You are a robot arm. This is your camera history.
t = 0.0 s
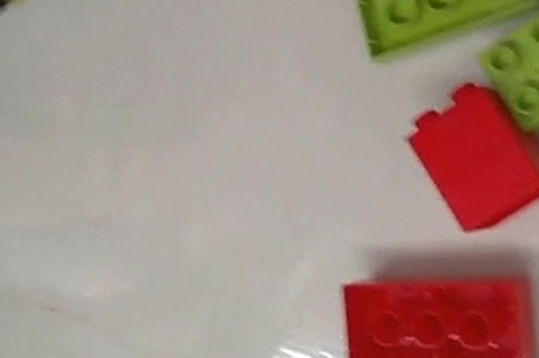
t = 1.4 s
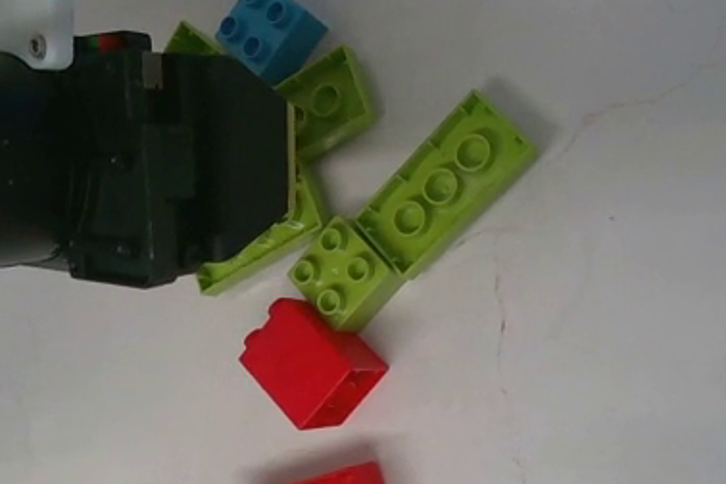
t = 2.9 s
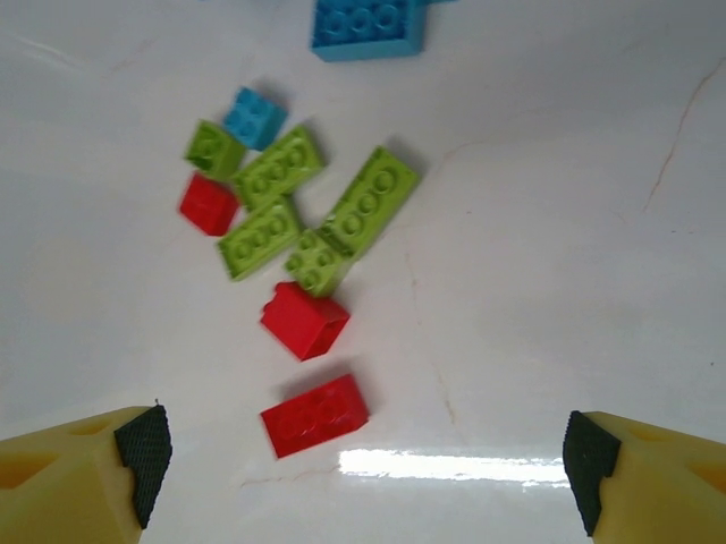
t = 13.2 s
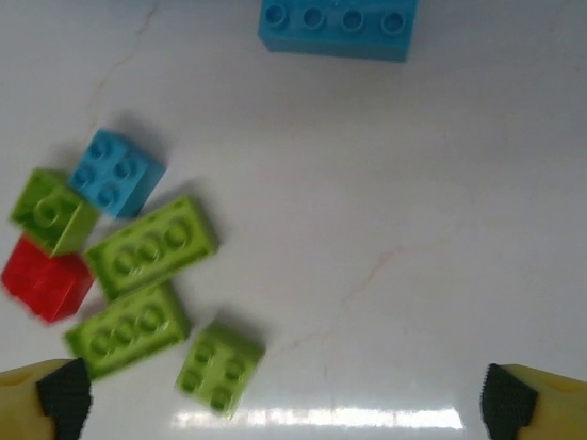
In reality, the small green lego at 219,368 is 0.03 m wide.
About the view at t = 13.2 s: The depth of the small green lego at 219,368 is 0.19 m.
